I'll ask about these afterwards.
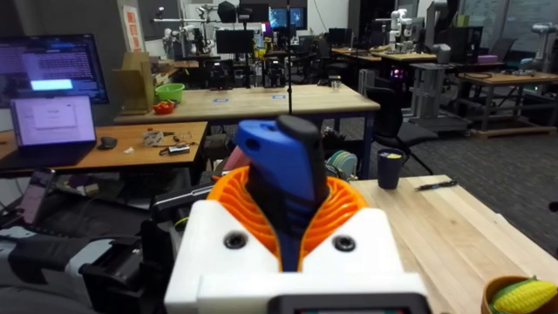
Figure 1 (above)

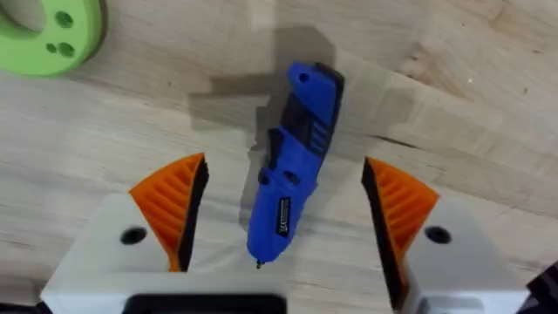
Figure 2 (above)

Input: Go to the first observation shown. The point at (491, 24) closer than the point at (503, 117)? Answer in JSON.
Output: {"result": false}
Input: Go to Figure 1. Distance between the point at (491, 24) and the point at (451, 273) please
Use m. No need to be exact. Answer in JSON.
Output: {"result_m": 4.9}
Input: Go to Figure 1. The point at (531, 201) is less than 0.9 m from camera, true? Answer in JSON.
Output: {"result": false}
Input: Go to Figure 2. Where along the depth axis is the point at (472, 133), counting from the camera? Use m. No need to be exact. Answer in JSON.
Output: {"result_m": 0.3}
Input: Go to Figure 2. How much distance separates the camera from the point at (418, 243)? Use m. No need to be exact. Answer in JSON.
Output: {"result_m": 0.1}
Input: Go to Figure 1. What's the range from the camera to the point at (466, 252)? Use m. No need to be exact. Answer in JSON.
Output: {"result_m": 0.6}
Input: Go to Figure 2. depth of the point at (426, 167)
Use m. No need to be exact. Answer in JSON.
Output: {"result_m": 0.3}
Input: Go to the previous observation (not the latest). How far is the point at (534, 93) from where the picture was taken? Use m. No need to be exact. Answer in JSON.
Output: {"result_m": 3.5}
